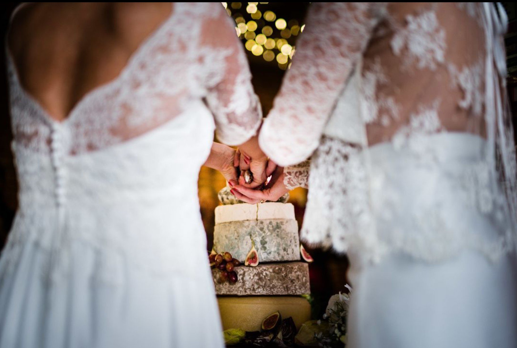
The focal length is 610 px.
Find the distance between the tiered cheese wheel cake and the camera. Answer in feet. Digits only. -> 5.1
What's the camera's distance to the white cheese wheel top tier (feet)? Digits only. -> 5.3
How far does the red grape bunch lie from the point of view of this shot (feet)? Digits only. -> 5.2
